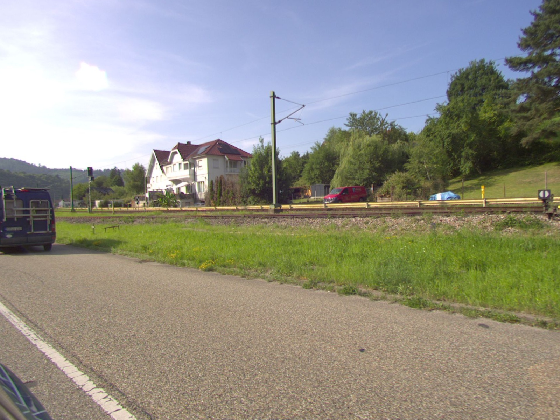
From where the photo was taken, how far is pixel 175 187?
6778 cm

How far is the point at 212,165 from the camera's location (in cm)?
5939

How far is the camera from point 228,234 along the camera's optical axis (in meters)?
14.5

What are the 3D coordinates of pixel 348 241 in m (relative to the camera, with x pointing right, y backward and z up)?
(1.92, -9.83, -0.86)

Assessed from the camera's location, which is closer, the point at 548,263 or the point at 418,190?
the point at 548,263

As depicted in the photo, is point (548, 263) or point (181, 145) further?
point (181, 145)

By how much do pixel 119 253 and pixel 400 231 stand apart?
401 inches

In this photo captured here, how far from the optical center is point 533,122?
33036 mm

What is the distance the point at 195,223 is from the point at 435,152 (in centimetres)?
2580

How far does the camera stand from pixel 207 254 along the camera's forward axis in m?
10.1

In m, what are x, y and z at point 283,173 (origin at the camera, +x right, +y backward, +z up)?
(0.39, -40.26, 4.06)

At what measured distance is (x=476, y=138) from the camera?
38565mm

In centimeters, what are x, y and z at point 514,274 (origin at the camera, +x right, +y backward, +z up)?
(389, -571, -104)

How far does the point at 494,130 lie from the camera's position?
135 ft

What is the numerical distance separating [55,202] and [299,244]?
999 cm

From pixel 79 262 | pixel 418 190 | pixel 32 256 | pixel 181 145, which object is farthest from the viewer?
pixel 181 145

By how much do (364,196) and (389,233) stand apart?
2479 centimetres

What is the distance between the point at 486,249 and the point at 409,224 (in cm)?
477

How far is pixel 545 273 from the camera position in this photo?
557 cm

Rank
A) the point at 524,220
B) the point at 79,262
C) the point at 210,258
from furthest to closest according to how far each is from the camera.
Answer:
1. the point at 79,262
2. the point at 524,220
3. the point at 210,258

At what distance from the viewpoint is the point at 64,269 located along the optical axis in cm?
993

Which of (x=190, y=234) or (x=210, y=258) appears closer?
(x=210, y=258)

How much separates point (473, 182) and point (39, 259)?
134 ft
